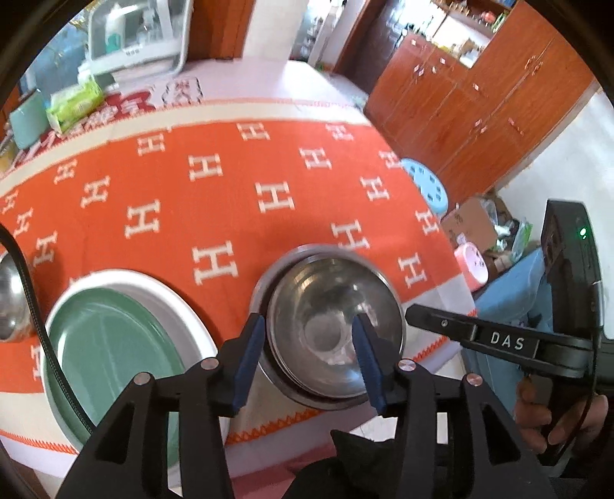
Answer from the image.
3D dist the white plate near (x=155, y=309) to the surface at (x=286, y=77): 62.2 centimeters.
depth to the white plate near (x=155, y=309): 19.0 centimeters.
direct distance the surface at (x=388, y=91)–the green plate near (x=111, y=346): 230.5 centimeters.
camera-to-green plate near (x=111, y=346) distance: 15.0 centimeters.
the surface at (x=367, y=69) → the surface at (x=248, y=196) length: 307.6 centimeters.
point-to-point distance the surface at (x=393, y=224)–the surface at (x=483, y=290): 119.2 centimeters.
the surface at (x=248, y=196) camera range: 28.9 centimeters.
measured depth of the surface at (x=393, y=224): 34.5 centimeters.
